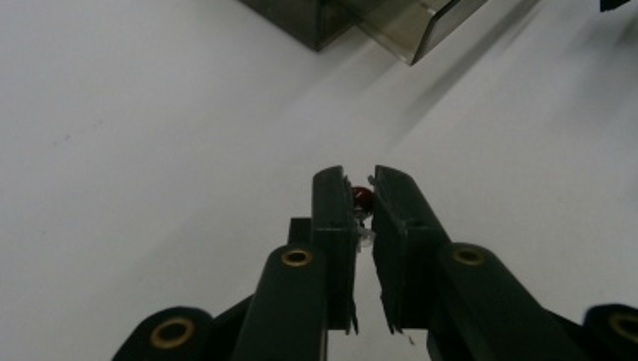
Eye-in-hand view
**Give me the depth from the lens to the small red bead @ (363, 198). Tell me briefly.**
Roughly 0.094 m from the viewpoint.

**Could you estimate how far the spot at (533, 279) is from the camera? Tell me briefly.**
It's 0.171 m away.

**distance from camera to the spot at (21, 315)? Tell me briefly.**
Maybe 0.153 m.

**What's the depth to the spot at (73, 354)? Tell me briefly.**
That's 0.147 m.

